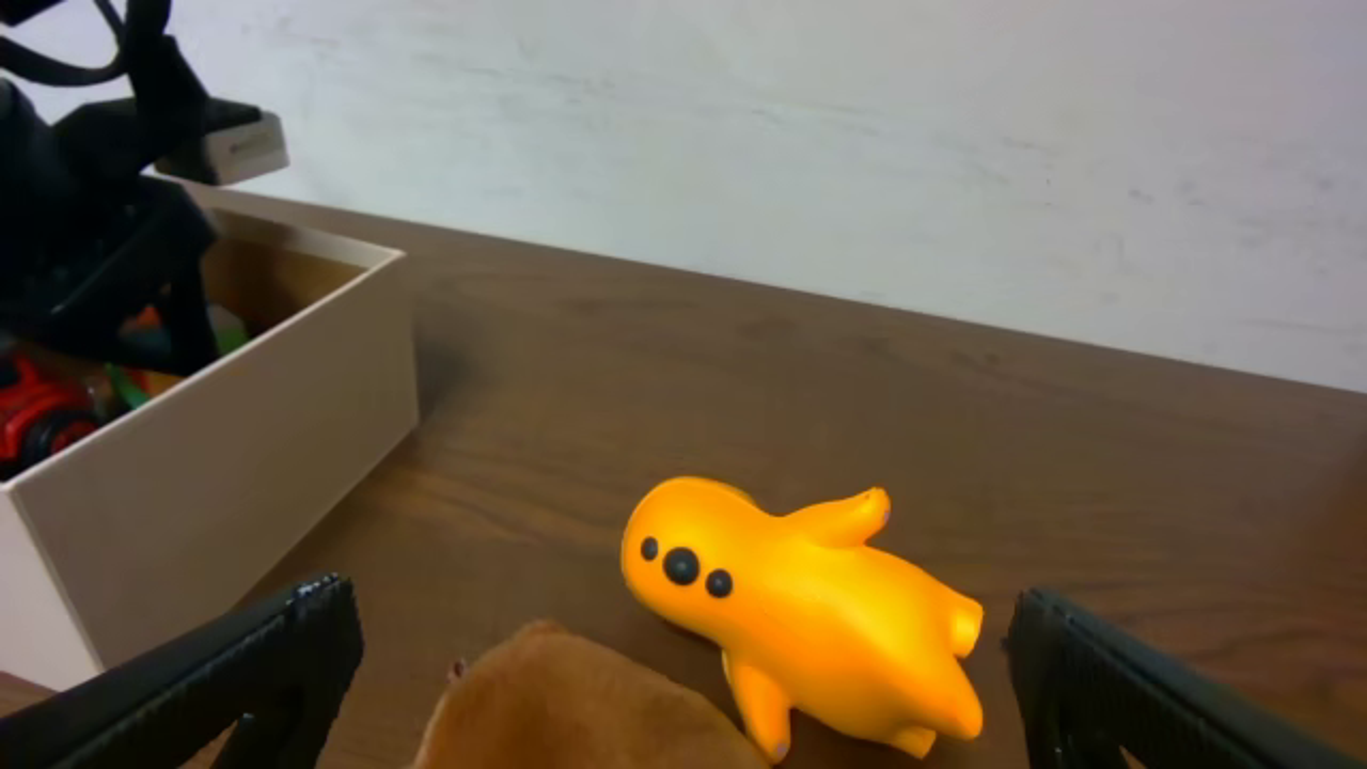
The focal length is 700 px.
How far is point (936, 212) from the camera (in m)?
0.565
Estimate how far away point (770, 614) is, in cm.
24.7
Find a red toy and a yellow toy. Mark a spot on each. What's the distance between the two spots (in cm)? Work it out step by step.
Red toy: pixel (50, 419), depth ~ 30.3 cm
Yellow toy: pixel (838, 626), depth ~ 23.5 cm
Offset across the image ~ 33.9 cm
Depth offset = 30.3 - 23.5 = 6.8 cm
Total distance = sqrt(offset across the image**2 + depth offset**2) = sqrt(33.9**2 + 6.8**2) = 34.6 cm
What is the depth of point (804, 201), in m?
0.575
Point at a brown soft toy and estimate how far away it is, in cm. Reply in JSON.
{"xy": [552, 705], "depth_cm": 19.5}
